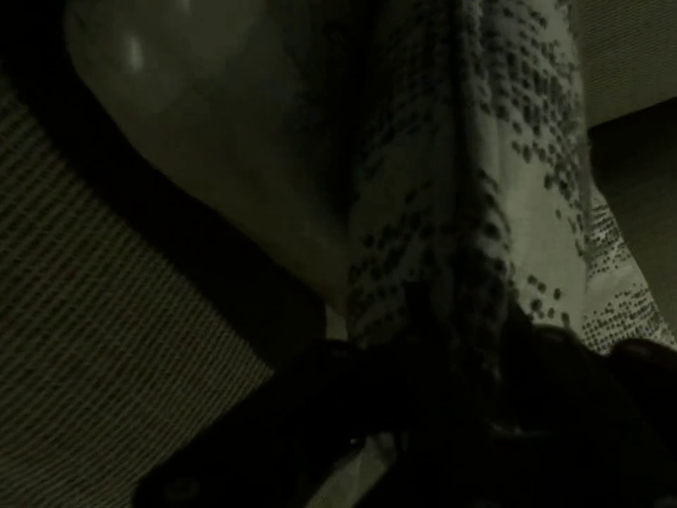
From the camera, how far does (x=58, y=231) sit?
231 millimetres

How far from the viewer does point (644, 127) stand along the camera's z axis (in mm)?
747

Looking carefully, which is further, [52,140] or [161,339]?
[161,339]

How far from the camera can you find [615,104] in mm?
736

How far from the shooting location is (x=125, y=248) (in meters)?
0.257

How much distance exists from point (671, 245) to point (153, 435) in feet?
2.153

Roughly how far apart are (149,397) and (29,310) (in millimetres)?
82

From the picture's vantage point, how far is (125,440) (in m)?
0.279

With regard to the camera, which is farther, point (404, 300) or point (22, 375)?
point (22, 375)

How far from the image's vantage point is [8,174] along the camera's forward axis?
21.2 cm

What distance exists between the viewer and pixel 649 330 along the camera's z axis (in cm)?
61.0

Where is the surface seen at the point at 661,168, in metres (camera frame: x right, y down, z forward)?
(0.449, -0.118, 0.698)

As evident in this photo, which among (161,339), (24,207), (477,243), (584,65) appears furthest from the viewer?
(584,65)

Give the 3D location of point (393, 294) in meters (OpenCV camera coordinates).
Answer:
(0.017, 0.013, 0.160)

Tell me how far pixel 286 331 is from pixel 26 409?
0.153m

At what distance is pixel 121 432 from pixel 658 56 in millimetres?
783

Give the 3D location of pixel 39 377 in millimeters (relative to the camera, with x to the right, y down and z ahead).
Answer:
(-134, 55, 239)

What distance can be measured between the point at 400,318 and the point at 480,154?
0.055 metres

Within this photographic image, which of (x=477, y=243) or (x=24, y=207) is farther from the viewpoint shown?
(x=24, y=207)

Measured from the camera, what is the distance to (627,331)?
603 millimetres

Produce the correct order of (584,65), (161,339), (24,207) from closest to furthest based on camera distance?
(24,207), (161,339), (584,65)

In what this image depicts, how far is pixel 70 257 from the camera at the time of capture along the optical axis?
9.31 inches

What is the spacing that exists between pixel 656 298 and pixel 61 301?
65.3 centimetres
